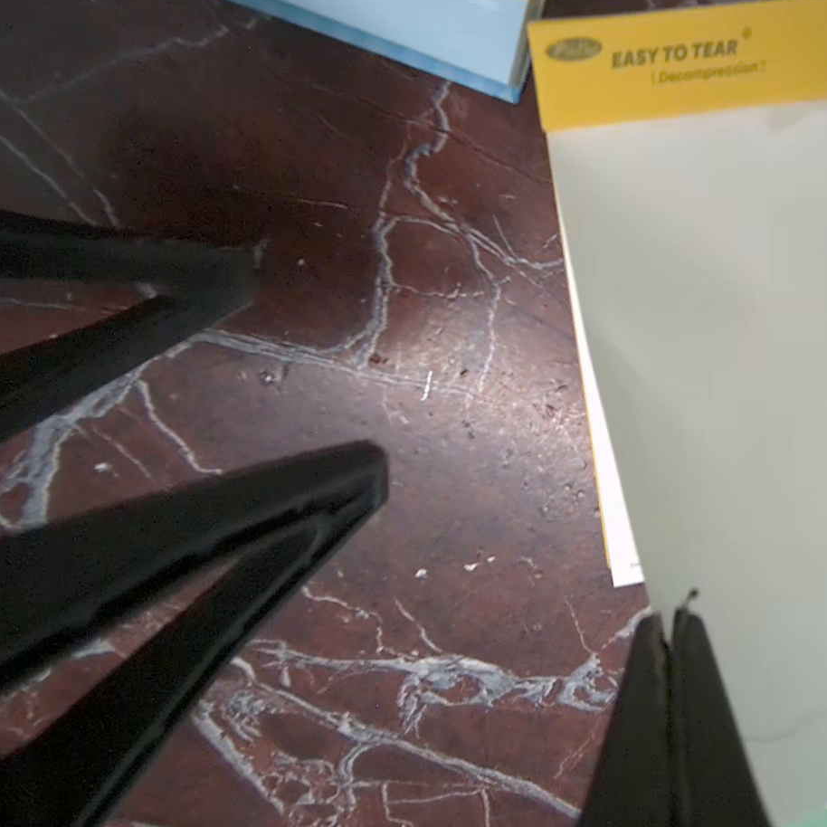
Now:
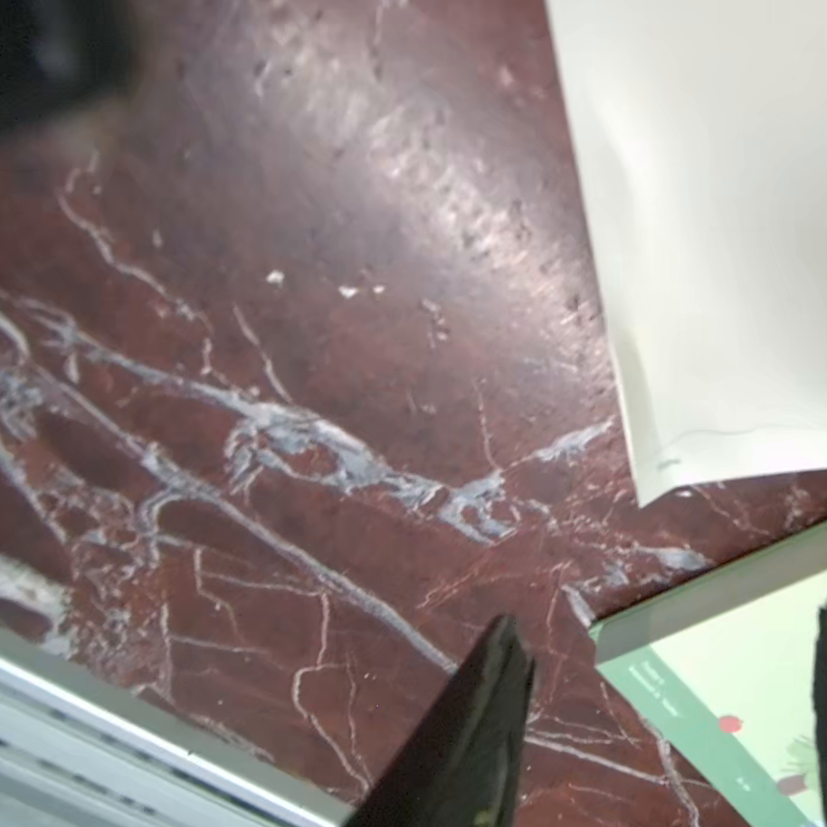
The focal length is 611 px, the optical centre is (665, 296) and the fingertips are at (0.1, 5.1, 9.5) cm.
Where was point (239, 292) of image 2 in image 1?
[397, 590]
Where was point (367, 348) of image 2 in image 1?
[489, 599]
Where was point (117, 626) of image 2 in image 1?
out of view
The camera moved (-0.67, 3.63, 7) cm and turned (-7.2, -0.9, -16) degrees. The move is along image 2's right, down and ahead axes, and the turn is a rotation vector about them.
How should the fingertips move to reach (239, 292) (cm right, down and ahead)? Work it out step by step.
In image 1: (397, 590)
Lens distortion: small, but non-square pixels can throw off triangulation
Depth ≈ 13.1 cm
Right of the camera = (x - centre x) * depth / focal length = (239 - 665) * 13.1 / 611 = -9.1 cm
Down from the camera = (y - centre y) * depth / focal length = (292 - 296) * 13.1 / 611 = -0.1 cm
Offset = (right, down, depth) - fingertips = (-9.1, -0.1, 13.1) - (0.1, 5.1, 9.5) = (-9.2, -5.2, 3.6) cm
Between the fingers? no
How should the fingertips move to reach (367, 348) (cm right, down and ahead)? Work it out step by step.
In image 1: (489, 599)
Lens distortion: small, but non-square pixels can throw off triangulation
Depth ≈ 13.6 cm
Right of the camera = (x - centre x) * depth / focal length = (367 - 665) * 13.6 / 611 = -6.6 cm
Down from the camera = (y - centre y) * depth / focal length = (348 - 296) * 13.6 / 611 = 1.2 cm
Offset = (right, down, depth) - fingertips = (-6.6, 1.2, 13.6) - (0.1, 5.1, 9.5) = (-6.7, -3.9, 4.1) cm
Between the fingers? no
